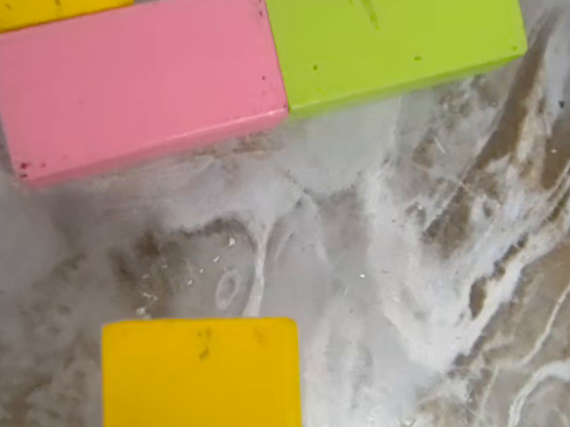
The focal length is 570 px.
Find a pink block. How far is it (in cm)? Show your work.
Position in the image: (128, 85)
Endpoints: (0, 114), (274, 50)
Apparent size = sqrt((274 - 0)^2 + (114 - 50)^2) = 281 px
Actual size: about 5.9 cm
Depth = focal length * actual size / apparent size = 570 * 5.9 / 281 = 12.0 cm
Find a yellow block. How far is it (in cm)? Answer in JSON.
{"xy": [200, 383], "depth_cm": 8.0}
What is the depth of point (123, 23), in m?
0.117
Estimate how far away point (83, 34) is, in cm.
11.6
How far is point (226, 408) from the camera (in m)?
0.080
